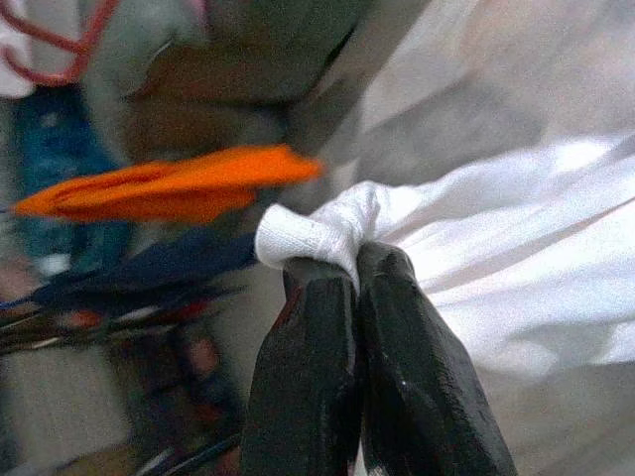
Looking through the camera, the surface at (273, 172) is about 0.809 m away.
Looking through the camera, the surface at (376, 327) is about 0.065 m away.
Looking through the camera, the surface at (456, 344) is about 0.066 m away.
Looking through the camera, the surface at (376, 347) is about 0.063 m away.
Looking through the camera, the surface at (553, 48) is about 0.691 m away.
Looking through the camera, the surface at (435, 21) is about 0.836 m away.
